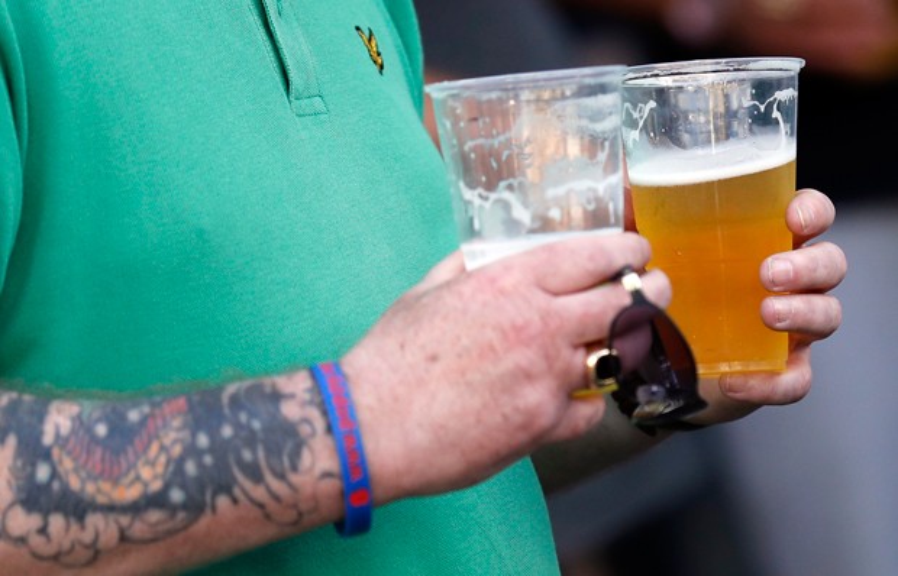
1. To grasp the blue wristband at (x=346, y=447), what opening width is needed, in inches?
0.4
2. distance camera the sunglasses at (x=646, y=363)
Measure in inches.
35.2
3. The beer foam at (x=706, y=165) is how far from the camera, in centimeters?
100.4
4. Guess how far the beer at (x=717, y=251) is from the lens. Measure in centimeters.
100.6
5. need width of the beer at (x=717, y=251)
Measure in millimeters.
69
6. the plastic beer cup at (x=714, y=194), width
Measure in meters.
0.079
